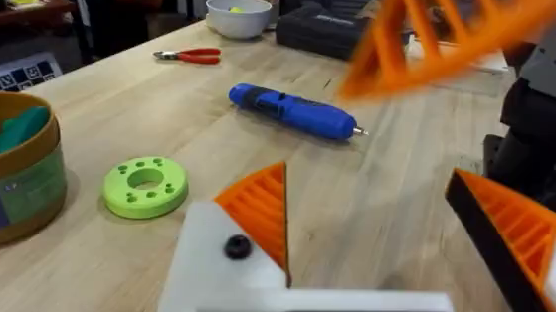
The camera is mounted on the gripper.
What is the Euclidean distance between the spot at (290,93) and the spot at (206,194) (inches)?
Approximately 11.7 inches.

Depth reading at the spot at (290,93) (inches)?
About 25.4 inches from the camera.

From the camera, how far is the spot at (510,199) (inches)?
About 6.8 inches.

